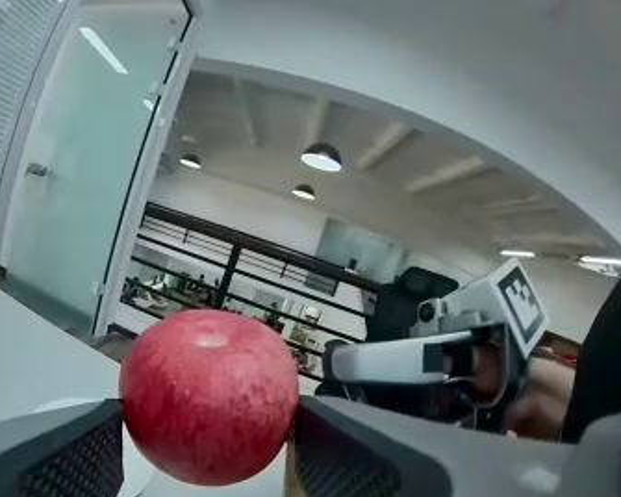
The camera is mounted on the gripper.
Operator: Checking: how far is the apple at (206,395) from my camera right now?
Robot: Looks like 7.0 centimetres.
Operator: how far away is the point at (447,345) from the camera in this shot
Robot: Roughly 19.7 centimetres.
Operator: The apple at (206,395) to the point at (330,43), how far?
Robot: Somewhere around 229.8 centimetres.
Operator: what is distance between the point at (447,345) and the point at (36,423)
Robot: About 22.9 centimetres apart.
Operator: What is the direct line distance between the point at (414,54) and the point at (173,382)?
Robot: I'd say 245.6 centimetres.
